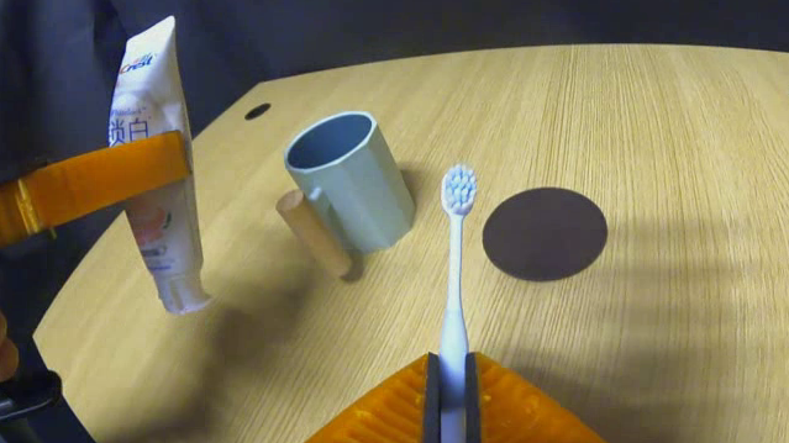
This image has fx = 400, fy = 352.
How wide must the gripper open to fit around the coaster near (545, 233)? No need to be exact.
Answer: 9 cm wide.
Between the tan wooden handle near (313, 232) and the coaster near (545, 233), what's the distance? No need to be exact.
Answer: roughly 16 cm
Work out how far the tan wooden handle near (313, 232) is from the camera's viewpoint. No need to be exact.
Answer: That's 23 cm.
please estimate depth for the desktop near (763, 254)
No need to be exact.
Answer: It's about 20 cm away.
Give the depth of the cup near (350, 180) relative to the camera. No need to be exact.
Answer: I'd estimate 25 cm.
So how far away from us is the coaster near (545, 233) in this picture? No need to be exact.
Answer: The depth is 27 cm.
